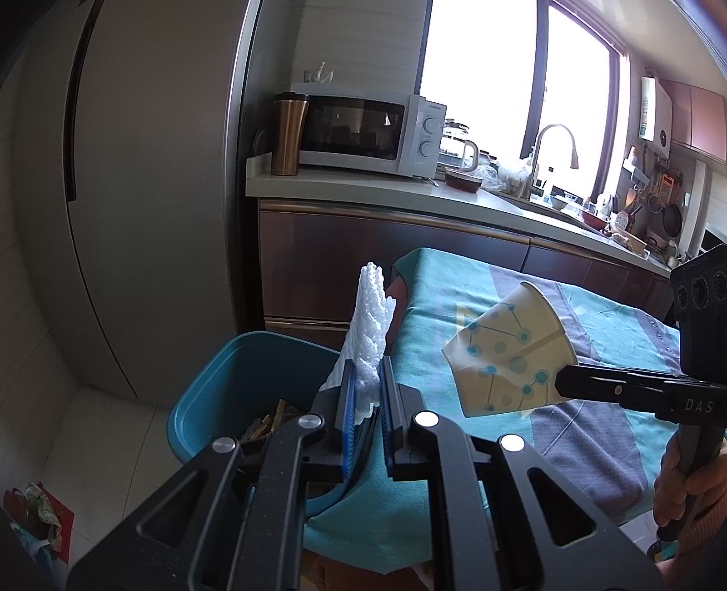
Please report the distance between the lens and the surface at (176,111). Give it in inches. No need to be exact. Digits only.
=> 14
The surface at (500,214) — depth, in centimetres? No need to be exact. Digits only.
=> 64
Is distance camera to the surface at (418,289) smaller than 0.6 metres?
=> Yes
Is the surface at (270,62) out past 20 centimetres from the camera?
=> Yes
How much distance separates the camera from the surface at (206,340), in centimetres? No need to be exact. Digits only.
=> 64
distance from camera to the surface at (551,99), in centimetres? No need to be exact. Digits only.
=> 102
